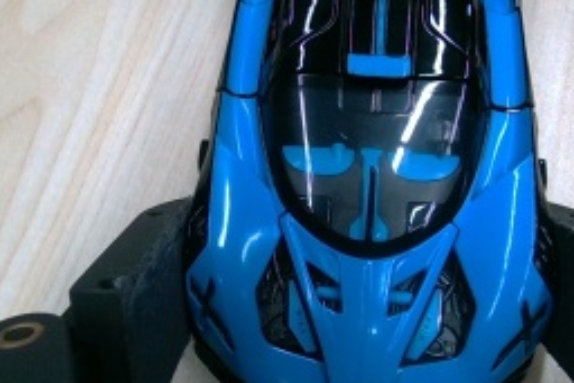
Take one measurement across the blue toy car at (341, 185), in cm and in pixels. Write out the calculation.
Real size ≈ 5.8 cm
Edges: (198, 185), (541, 185)
Size in the image = 541 − 198 = 343 px
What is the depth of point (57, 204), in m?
0.12
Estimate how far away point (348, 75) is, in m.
0.08
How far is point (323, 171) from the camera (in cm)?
8.0
